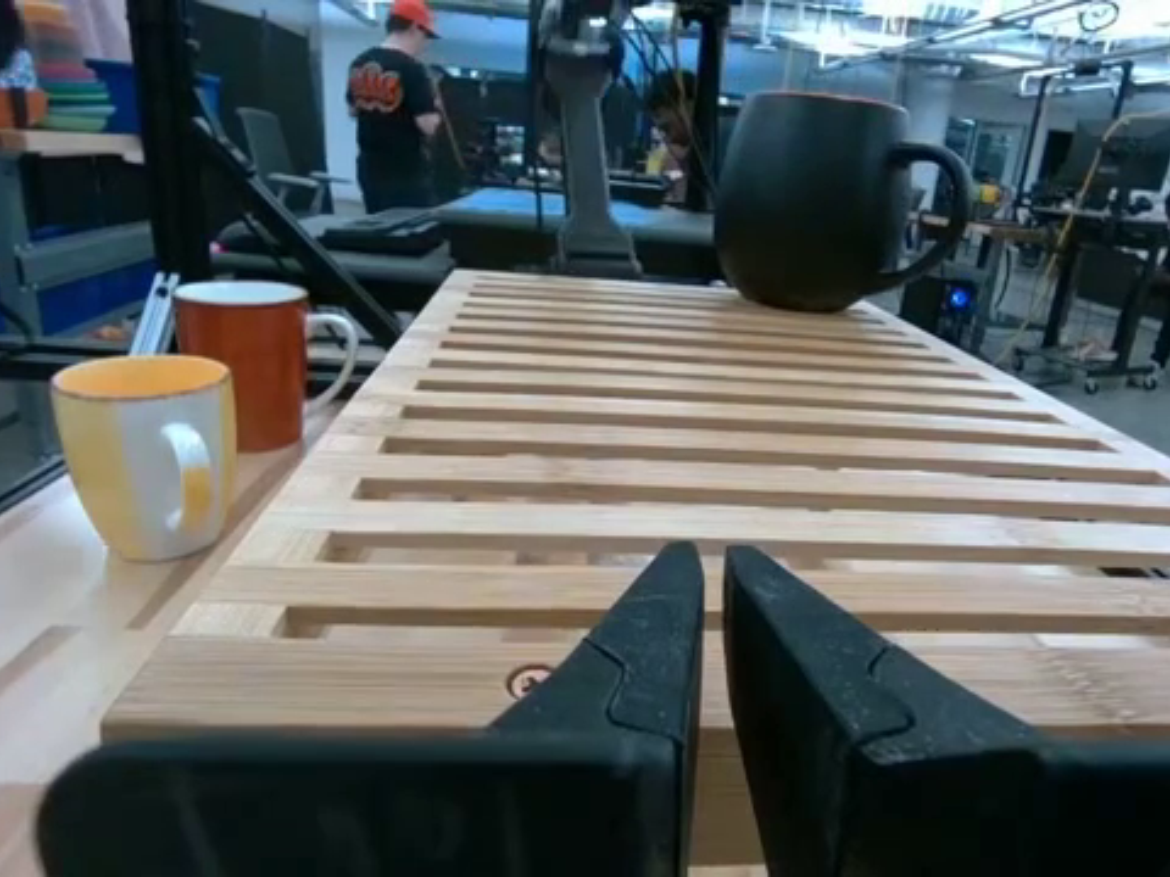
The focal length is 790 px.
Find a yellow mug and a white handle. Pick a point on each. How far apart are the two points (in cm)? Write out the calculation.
Yellow mug: pixel (145, 405), depth ≈ 41.5 cm
White handle: pixel (186, 447), depth ≈ 42.6 cm
Difference in the image plane ≈ 2.7 cm
Depth difference = 42.6 - 41.5 = 1.1 cm
Total distance = sqrt(difference in the image plane^2 + depth difference^2) = sqrt(2.7^2 + 1.1^2) = 2.9 cm
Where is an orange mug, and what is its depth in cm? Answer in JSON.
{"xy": [247, 320], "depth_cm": 57.5}
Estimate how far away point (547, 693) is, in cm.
6.6
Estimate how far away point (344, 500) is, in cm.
17.8
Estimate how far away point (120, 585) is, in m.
0.395
